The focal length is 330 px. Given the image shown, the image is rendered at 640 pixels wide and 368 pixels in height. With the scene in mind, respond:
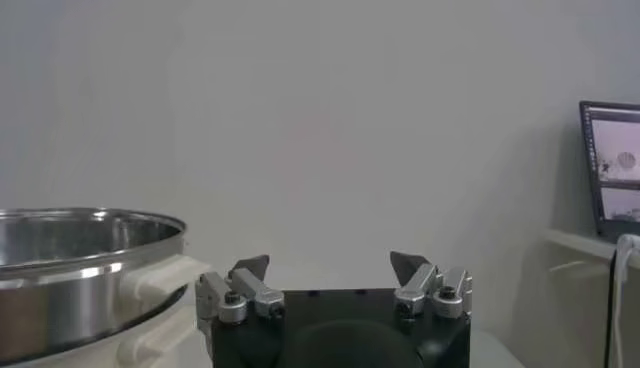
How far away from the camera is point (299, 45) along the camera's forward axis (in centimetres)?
64.0

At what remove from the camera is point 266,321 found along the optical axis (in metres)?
0.149

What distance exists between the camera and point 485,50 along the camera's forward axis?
611 mm

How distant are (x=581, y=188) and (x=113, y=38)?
0.973m

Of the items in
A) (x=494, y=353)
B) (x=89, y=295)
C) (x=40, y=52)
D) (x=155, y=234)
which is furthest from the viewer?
(x=40, y=52)

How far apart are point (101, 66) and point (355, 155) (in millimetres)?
553

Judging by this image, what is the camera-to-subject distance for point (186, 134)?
674 millimetres

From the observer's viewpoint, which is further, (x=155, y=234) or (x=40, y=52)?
(x=40, y=52)

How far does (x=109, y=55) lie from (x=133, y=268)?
56.7 centimetres

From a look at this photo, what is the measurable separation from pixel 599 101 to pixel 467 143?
0.257 meters

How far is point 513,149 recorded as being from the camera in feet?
2.050

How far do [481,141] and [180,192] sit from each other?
611 mm

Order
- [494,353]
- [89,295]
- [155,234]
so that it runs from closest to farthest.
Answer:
1. [89,295]
2. [155,234]
3. [494,353]

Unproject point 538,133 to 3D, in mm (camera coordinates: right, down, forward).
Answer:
(411, -107, 621)

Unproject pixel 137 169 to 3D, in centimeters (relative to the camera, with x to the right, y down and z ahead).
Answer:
(-38.7, -4.3, 68.7)

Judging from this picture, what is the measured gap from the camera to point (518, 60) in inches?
24.04

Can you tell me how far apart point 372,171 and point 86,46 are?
638 mm

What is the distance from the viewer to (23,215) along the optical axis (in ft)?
1.493

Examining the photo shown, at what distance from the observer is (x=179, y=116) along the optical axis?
26.45 inches

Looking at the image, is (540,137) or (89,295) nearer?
(89,295)

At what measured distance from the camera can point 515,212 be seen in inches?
25.02

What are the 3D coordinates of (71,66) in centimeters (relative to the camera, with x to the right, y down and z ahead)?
(-51.9, -25.6, 67.5)

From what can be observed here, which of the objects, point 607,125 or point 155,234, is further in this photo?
point 607,125
